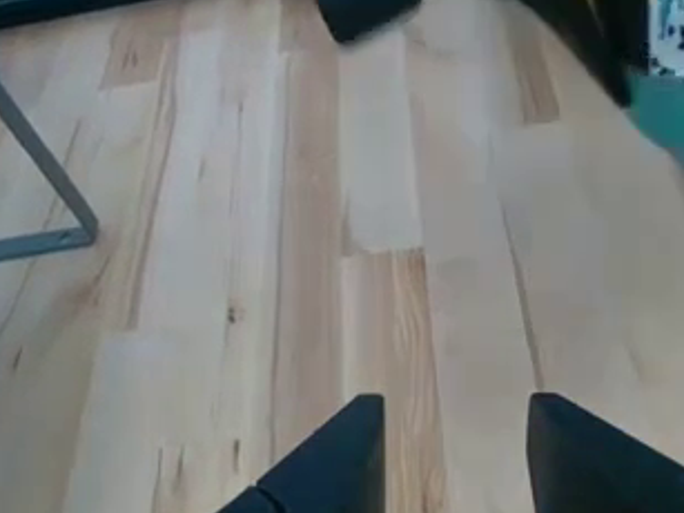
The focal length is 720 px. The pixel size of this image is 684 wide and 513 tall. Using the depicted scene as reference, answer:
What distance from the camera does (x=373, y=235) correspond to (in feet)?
1.281

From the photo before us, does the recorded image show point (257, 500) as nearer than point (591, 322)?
Yes

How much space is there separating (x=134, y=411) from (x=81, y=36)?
13.72 inches

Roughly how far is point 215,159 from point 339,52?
0.117 metres

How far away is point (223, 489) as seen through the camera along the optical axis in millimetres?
316

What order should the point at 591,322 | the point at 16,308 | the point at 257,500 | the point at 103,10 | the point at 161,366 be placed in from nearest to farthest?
the point at 257,500 → the point at 591,322 → the point at 161,366 → the point at 16,308 → the point at 103,10

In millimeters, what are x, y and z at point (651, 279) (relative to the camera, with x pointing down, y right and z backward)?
(11, 147, -333)

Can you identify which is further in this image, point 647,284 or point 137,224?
point 137,224

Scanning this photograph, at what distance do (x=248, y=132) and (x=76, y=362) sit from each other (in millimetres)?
176

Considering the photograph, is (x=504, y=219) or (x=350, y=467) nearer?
(x=350, y=467)

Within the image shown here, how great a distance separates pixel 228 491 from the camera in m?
0.315

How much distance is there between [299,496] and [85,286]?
0.368 meters

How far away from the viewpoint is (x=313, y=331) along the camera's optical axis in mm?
359

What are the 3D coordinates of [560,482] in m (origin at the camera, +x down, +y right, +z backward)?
(0.029, 0.028, -0.088)

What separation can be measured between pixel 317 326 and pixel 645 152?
0.658 ft

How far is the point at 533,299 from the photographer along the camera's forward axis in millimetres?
342

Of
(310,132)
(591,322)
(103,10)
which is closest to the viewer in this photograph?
(591,322)

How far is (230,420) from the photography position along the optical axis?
0.337 meters

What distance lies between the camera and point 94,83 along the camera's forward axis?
53.8 centimetres

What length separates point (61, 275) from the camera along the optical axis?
42.2cm

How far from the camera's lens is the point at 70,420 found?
0.357m

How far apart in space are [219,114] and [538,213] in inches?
8.78

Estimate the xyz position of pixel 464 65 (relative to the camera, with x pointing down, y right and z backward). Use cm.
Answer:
(-12.1, 7.8, -46.3)
